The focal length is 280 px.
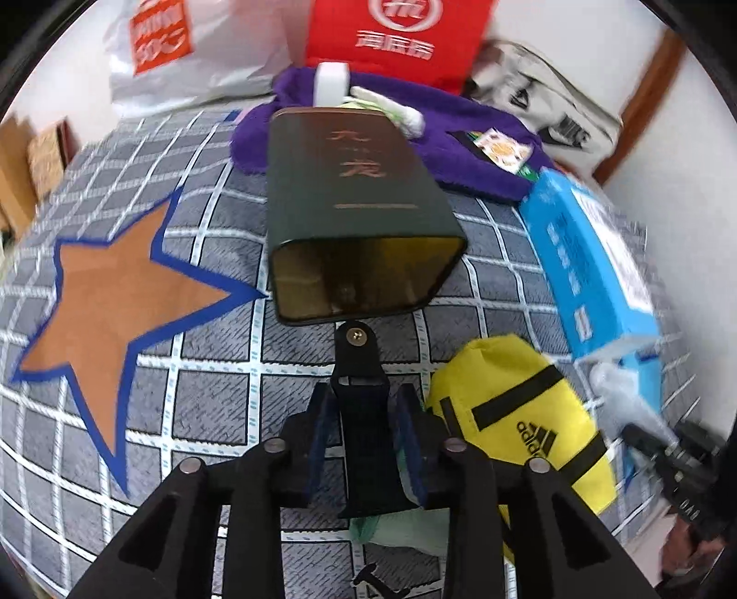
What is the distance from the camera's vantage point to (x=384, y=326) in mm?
148

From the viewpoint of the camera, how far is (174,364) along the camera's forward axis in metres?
0.115

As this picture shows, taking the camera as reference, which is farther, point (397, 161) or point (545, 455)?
point (397, 161)

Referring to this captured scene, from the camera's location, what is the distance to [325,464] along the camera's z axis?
0.364ft

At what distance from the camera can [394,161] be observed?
0.385 feet

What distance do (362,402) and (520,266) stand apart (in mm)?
166

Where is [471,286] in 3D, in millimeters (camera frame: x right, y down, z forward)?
(69, -22, 173)

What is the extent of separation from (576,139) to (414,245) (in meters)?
0.493

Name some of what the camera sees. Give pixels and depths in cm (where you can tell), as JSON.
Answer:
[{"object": "purple towel", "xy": [460, 152]}, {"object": "checked bed cover", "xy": [221, 401], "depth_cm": 11.4}, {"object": "dark green tin", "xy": [354, 207], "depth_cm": 9.7}]

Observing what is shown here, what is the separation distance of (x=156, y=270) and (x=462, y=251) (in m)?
0.164

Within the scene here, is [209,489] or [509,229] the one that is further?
[509,229]

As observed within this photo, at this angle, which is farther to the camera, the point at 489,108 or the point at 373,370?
the point at 489,108

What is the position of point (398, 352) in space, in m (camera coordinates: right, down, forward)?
(0.018, 0.016, 0.143)

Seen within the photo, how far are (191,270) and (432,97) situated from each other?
0.370 meters

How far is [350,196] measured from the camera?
0.099 meters

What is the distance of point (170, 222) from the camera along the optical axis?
0.147m

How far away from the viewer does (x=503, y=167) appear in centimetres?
26.1

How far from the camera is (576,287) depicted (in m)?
0.164
